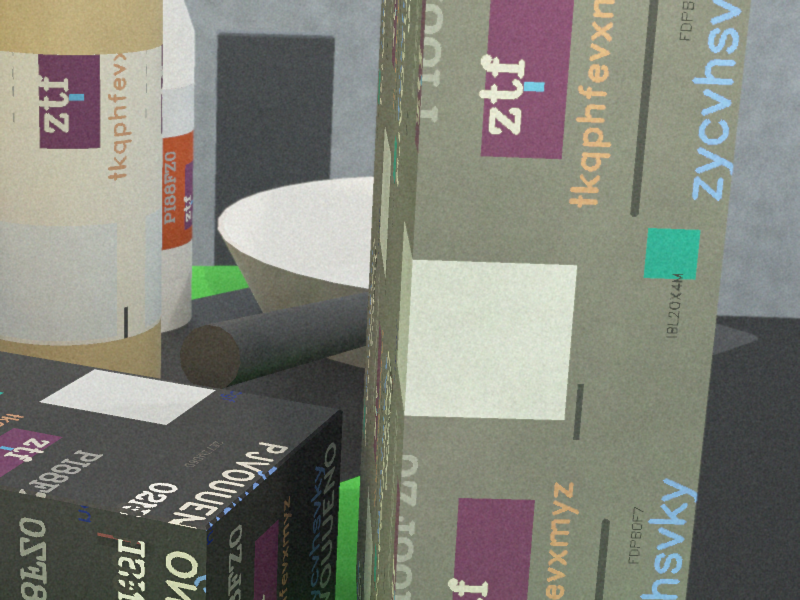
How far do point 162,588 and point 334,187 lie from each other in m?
0.489

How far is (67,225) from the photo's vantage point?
599 mm

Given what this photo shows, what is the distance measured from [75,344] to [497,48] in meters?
0.360

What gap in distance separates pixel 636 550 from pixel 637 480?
15 mm

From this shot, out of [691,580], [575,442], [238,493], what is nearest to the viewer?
[575,442]

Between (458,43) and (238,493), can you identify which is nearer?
(458,43)

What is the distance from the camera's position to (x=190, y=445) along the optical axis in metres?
0.456

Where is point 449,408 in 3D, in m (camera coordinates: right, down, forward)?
(0.009, 0.021, 0.307)

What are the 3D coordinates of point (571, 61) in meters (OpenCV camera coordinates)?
(0.031, -0.043, 0.289)

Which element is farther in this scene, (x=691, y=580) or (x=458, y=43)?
(x=691, y=580)

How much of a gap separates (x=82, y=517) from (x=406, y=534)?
13.3 centimetres

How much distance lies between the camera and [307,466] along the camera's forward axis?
468mm

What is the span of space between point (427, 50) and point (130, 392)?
0.777ft

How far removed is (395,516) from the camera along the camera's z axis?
0.325 m

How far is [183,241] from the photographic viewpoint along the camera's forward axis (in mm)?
759

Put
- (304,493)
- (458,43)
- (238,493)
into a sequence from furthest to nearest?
(304,493) → (238,493) → (458,43)

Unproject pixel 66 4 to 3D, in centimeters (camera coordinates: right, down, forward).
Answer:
(-11.9, -10.5, 57.6)

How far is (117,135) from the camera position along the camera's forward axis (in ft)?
1.962

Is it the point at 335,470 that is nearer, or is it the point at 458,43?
the point at 458,43

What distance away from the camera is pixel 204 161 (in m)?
3.919

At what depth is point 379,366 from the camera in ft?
1.353

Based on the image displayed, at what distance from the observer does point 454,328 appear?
0.302m

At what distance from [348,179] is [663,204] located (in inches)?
23.60
